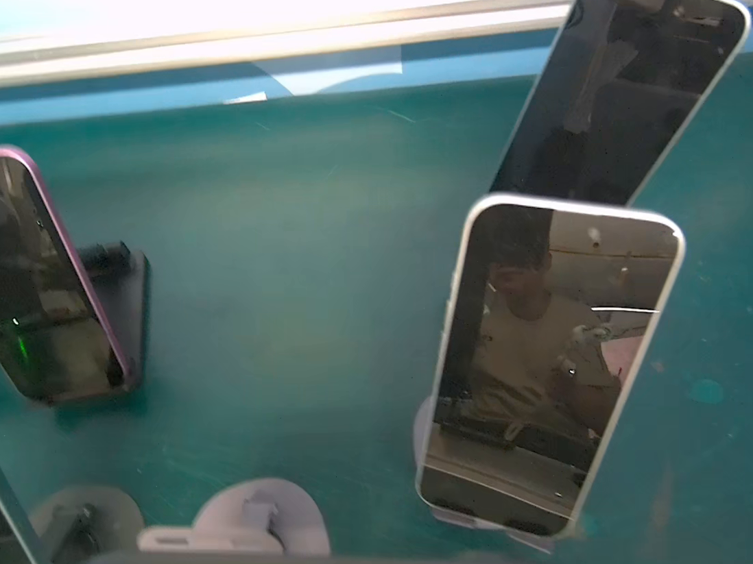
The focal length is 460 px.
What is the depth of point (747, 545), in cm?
24.7
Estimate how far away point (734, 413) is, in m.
0.280
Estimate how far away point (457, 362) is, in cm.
20.3
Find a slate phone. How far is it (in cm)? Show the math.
Position in the image: (651, 38)
Edge pixels: (546, 64), (682, 128)
Span in pixels = √((682 - 546)² + (128 - 64)²) = 150 px
True span ≈ 7.0 cm
Distance from the camera = focal length · true span / span in pixels = 460 · 7.0 / 150 = 21.5 cm
